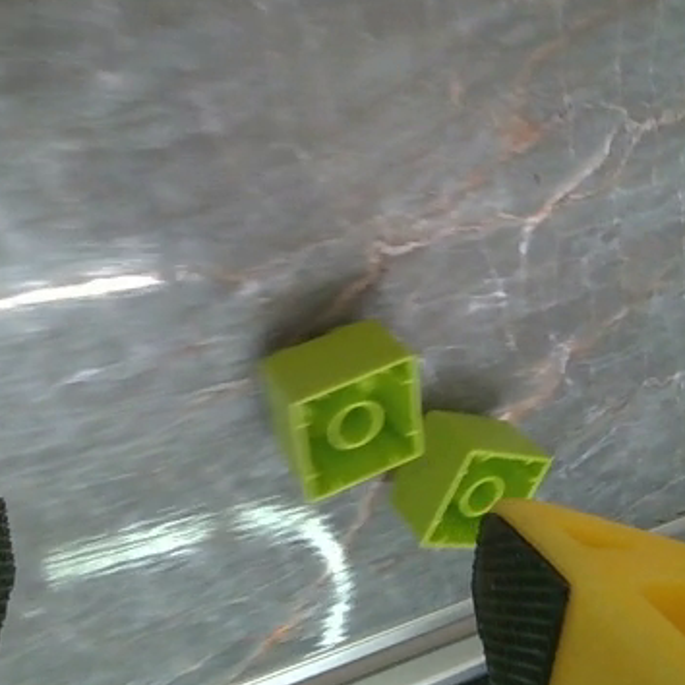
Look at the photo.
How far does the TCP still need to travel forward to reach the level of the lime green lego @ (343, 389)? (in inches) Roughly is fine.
Estimated 3 inches.
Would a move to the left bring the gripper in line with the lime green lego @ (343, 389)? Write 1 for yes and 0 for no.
0
